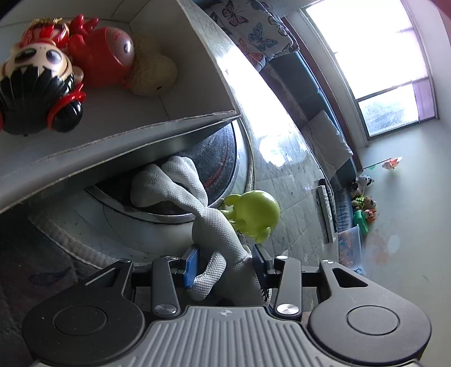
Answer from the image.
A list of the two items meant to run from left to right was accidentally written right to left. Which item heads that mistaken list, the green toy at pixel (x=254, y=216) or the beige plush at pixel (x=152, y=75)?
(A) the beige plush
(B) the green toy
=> (B) the green toy
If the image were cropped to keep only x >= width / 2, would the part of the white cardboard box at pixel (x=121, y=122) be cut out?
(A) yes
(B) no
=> (A) yes
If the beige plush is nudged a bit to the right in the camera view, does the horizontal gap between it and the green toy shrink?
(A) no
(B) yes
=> (B) yes
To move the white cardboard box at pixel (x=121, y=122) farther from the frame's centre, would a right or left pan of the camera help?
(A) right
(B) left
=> (A) right
